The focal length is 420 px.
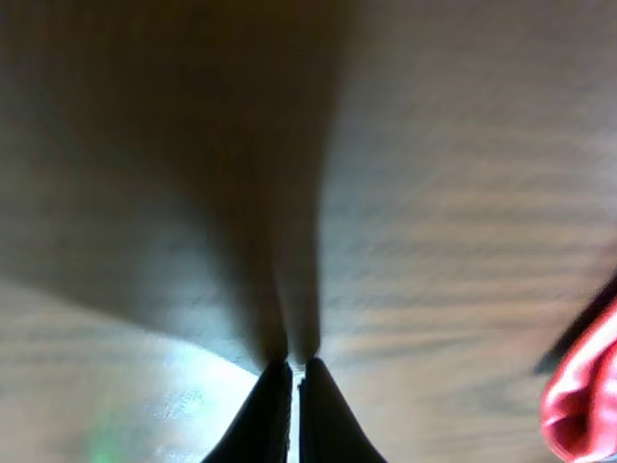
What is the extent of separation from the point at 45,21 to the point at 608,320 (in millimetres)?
130

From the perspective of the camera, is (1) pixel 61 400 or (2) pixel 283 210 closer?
(2) pixel 283 210

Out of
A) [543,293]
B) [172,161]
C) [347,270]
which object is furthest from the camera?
[543,293]

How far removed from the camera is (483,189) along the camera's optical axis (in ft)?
0.22

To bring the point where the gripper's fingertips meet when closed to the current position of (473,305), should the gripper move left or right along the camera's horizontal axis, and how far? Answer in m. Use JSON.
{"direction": "right", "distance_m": 0.041}

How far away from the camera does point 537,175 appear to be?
0.07 meters

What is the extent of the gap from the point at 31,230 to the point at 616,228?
102 millimetres

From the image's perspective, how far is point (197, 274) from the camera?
66mm

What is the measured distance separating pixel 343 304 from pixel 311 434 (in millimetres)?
25

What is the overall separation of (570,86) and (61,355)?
9.1 cm

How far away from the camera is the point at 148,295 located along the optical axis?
68mm

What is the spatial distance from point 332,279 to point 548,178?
0.127 ft

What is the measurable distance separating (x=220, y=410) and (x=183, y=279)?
0.167ft

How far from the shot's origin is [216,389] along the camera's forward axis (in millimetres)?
94

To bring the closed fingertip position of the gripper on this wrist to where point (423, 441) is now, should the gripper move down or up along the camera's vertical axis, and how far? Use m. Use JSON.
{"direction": "down", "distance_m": 0.044}

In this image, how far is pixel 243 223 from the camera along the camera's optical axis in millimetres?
61

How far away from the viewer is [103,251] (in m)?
0.06

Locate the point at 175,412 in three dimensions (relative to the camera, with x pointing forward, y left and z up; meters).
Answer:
(0.098, 0.032, -0.043)

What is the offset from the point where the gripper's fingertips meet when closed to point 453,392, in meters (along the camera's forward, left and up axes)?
(0.030, -0.048, -0.014)

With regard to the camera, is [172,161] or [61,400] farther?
[61,400]

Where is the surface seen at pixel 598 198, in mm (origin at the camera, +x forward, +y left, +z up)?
(76, -51, 6)

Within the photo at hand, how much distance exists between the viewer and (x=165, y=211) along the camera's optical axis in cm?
5.6

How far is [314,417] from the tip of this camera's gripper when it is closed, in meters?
0.03

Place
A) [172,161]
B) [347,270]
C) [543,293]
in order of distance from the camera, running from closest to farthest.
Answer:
[172,161]
[347,270]
[543,293]

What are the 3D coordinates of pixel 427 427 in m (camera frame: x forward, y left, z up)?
(0.143, -0.040, -0.067)

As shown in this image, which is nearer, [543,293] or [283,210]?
[283,210]

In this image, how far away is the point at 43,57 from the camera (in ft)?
0.13
